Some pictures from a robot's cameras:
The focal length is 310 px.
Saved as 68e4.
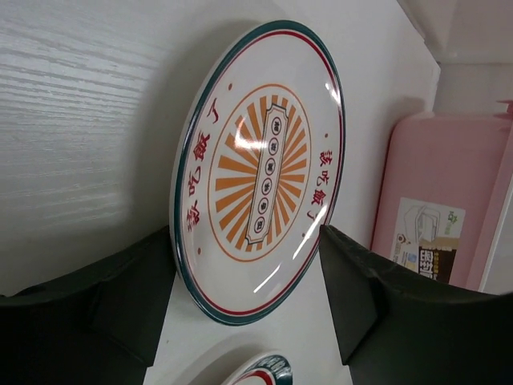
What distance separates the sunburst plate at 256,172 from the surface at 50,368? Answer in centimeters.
approximately 14.0 cm
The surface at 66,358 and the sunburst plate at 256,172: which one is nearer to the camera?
the surface at 66,358
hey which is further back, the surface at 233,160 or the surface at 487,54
the surface at 487,54
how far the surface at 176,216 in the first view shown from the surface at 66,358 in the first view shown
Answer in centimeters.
approximately 6.7 cm
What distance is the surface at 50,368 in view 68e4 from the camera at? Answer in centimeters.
approximately 6.4 cm
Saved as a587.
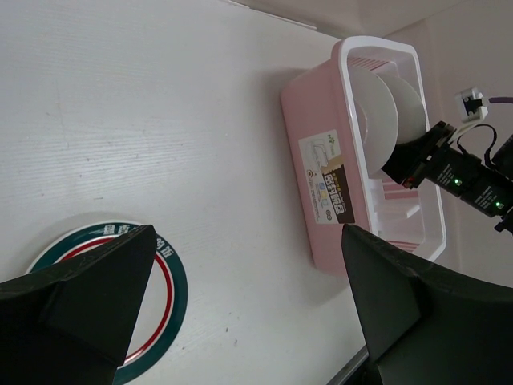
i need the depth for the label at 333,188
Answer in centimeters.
approximately 50.7 cm
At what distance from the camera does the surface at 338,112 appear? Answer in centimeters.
approximately 46.1 cm
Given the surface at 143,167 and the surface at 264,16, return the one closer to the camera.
the surface at 143,167
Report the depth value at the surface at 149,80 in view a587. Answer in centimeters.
approximately 39.5 cm
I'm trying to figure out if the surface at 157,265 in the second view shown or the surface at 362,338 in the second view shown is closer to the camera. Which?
the surface at 157,265 in the second view shown
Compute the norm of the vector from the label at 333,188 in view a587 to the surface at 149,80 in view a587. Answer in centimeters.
approximately 31.2 cm
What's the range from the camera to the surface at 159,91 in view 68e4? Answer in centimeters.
approximately 12.7 cm
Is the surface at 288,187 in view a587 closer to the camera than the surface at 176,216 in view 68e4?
no
